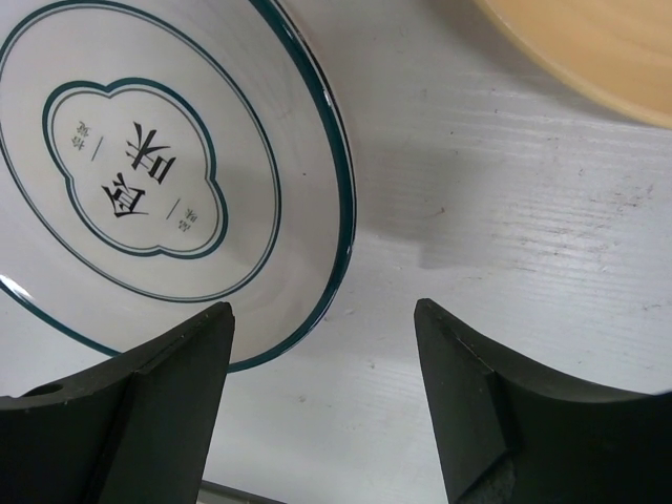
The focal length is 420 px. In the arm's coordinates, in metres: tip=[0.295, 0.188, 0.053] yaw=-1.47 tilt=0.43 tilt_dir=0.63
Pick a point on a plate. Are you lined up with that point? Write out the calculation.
Plate: at (175, 170)
Going straight down, the gripper lands at: (336, 277)
Error right in the picture ≈ -0.063 m
Error up in the picture ≈ 0.041 m
Picture right, in the arm's axes = (cos(yaw), sin(yaw)) = (cos(-1.47), sin(-1.47)) = (0.101, -0.995)
Picture up, in the arm's axes = (-sin(yaw), cos(yaw)) = (0.995, 0.101)
Move = error right * picture right + error up * picture up = -0.063 * (0.101, -0.995) + 0.041 * (0.995, 0.101) = (0.034, 0.067) m
New position = tip + move = (0.295, 0.188) + (0.034, 0.067) = (0.329, 0.255) m
Length of the move = sqrt(0.034^2 + 0.067^2) = 0.075 m
Lined up (within 0.02 m)? 0.075 >= 0.02, so no
